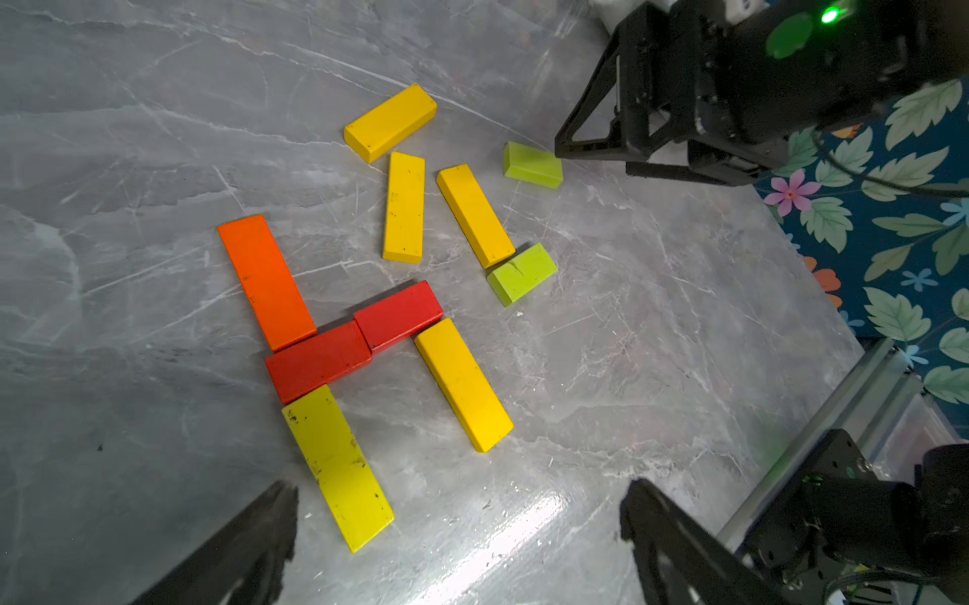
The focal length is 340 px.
For a straight-on approach to the yellow bar at pixel (361, 511), shift the end effector 6.4cm left and 10.7cm down.
The distance between the camera and the yellow bar at pixel (361, 511) comes out to 20.2cm.
The end effector reaches the lime green block at pixel (533, 165) with its fingertips after moving 6.5cm right, 5.1cm up and 30.1cm forward.
Right now, the orange bar at pixel (270, 288) is 19.3cm from the gripper tips.
